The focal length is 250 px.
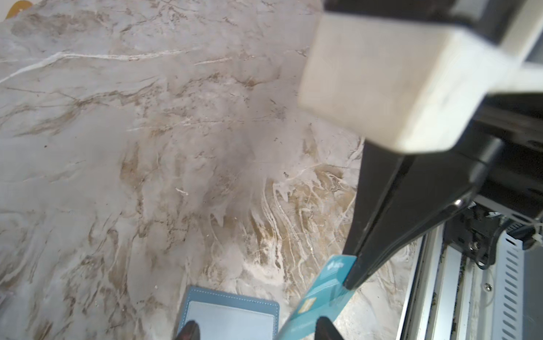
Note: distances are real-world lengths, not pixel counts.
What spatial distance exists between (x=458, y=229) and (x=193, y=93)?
0.436 meters

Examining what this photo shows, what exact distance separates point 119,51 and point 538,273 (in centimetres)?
70.4

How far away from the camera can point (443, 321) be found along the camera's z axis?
305mm

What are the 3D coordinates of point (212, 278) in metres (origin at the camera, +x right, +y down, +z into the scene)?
(-0.068, 0.116, 0.270)

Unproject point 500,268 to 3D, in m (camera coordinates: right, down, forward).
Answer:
(0.319, 0.130, 0.356)

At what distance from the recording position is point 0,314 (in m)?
0.213

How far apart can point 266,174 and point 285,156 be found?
0.043m

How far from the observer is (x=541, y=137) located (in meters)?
0.094

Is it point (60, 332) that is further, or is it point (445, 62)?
point (60, 332)

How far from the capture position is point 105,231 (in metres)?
0.269

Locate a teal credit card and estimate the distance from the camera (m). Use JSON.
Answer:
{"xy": [318, 306], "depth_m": 0.125}

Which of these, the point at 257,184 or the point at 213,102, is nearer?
the point at 257,184

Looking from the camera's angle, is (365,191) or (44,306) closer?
(365,191)

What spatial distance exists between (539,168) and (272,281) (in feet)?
0.781

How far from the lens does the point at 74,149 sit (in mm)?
308

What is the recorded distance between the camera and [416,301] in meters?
0.312

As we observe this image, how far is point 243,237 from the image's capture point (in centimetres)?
30.0

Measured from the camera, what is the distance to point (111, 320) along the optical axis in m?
0.230
